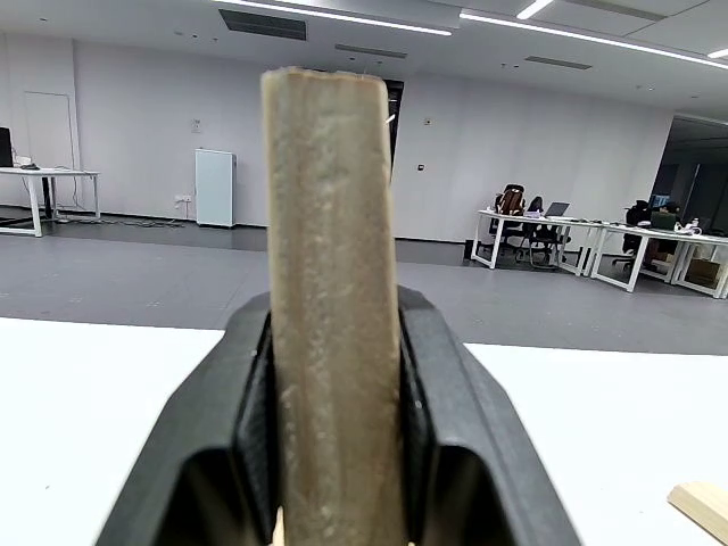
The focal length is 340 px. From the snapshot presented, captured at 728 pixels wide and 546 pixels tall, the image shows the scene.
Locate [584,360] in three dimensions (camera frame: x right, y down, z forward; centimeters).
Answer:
(32.0, 10.7, 49.1)

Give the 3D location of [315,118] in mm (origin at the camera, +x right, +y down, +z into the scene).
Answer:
(-8, -30, 63)

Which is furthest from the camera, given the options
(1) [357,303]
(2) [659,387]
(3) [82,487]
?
(2) [659,387]

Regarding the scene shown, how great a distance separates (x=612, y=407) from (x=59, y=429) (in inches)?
20.99

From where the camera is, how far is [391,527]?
0.06 m

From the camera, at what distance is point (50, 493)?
21.8cm

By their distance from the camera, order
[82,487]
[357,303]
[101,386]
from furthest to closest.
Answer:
[101,386], [82,487], [357,303]

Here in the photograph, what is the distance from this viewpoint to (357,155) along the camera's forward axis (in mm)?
64

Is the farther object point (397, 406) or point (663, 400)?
point (663, 400)

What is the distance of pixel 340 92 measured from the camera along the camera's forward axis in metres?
0.06

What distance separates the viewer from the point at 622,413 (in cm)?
37.8

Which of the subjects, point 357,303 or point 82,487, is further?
point 82,487

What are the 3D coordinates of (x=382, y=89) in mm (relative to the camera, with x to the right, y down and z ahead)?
(5, -37, 66)

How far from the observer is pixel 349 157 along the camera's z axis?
6.4 centimetres

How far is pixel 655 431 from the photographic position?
1.158ft

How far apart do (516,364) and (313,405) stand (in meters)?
0.46

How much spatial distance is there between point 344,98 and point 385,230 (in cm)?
2.5

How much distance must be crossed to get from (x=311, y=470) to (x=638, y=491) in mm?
344

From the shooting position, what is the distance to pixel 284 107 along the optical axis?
63 mm

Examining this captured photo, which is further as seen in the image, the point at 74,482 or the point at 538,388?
the point at 538,388

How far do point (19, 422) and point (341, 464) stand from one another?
13.55 inches

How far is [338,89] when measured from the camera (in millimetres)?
63
